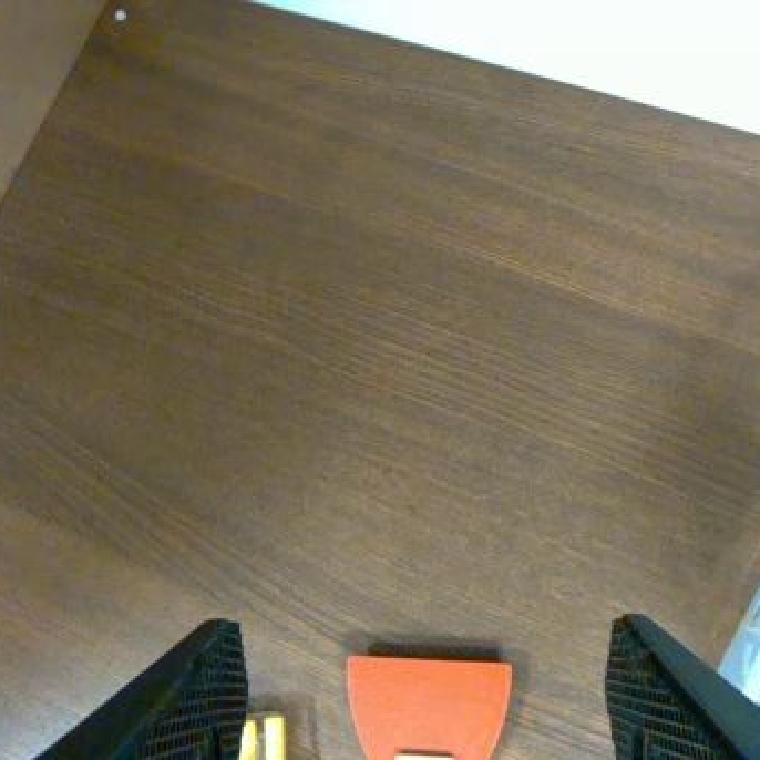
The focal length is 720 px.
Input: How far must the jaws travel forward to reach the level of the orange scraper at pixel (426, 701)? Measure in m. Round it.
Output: Projected onto the approach axis, the distance from the fingertips to the orange scraper at pixel (426, 701) comes to 0.23 meters.
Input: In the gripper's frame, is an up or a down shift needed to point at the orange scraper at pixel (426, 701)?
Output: In the gripper frame, pointing straight at the orange scraper at pixel (426, 701) requires the gripper to move down.
